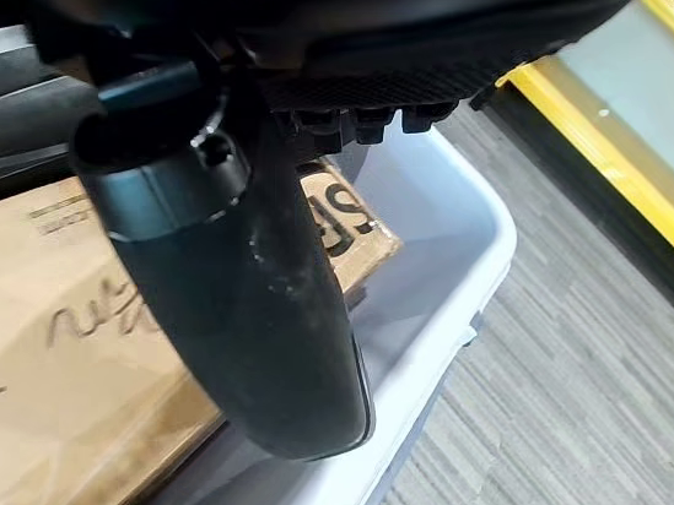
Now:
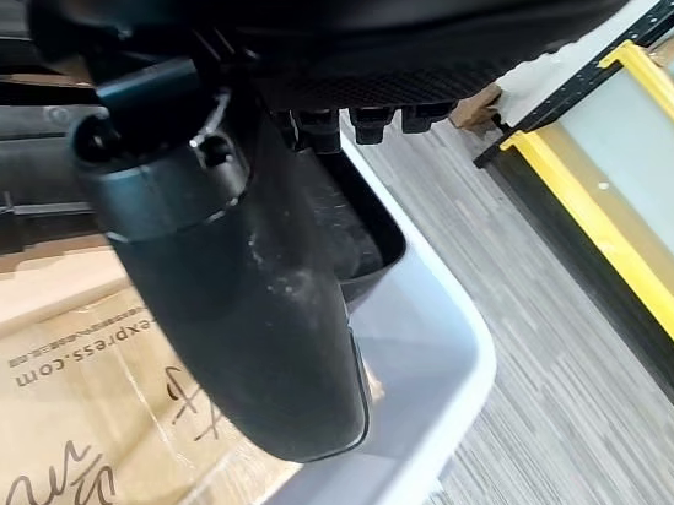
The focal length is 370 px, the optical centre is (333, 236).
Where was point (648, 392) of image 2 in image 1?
[663, 314]
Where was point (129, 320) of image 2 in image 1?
hidden
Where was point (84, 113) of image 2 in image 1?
hidden
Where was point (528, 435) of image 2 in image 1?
[547, 361]
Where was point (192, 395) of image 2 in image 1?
hidden
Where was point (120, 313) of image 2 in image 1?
hidden
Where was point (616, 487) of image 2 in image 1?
[639, 403]
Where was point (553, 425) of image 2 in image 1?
[571, 350]
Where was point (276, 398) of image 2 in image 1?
on the gripper
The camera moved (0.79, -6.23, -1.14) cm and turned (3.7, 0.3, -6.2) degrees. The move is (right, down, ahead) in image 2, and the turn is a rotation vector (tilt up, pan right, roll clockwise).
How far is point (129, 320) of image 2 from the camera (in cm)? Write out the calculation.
Same point in image 1: hidden, so can't triangulate
Depth by eye ≈ 22.4 cm
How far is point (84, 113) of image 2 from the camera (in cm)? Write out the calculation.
Same point in image 1: hidden, so can't triangulate
Depth by eye ≈ 27.5 cm
